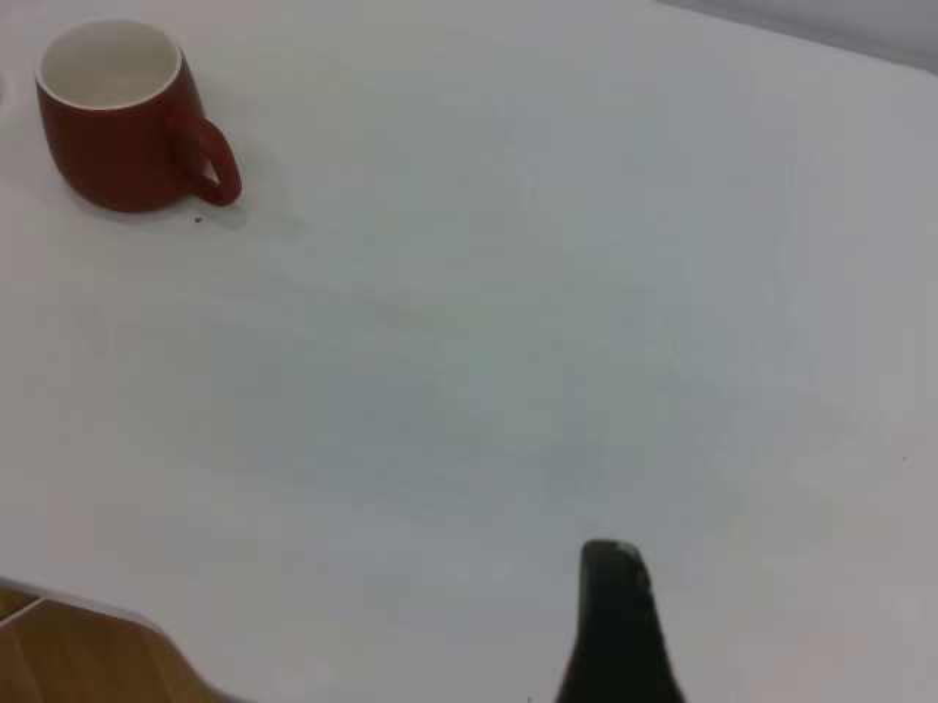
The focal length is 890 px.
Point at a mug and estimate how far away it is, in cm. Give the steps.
Location: (132, 138)
Edges: (56, 162), (197, 92)
Span in the image = √((197 − 56)² + (162 − 92)²) = 157 px
Real span ≈ 9.3 cm
Distance from the camera = focal length × real span ÷ span in the image = 890 × 9.3 ÷ 157 = 52.7 cm
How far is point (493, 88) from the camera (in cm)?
65.6
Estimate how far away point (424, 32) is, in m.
0.68
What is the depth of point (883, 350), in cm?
56.5
